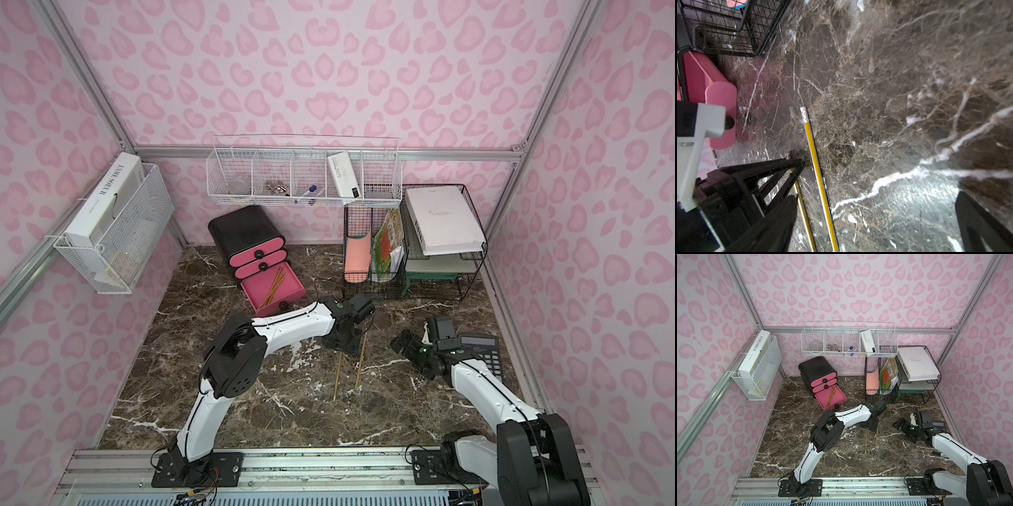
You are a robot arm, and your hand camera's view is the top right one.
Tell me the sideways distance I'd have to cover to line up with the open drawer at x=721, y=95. Centering the tool tip on the open drawer at x=721, y=95 calls for a sideways translation of 31.4 cm left.
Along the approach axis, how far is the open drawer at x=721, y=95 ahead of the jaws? The approach depth from the fingertips to the open drawer at x=721, y=95 is about 23.9 cm.
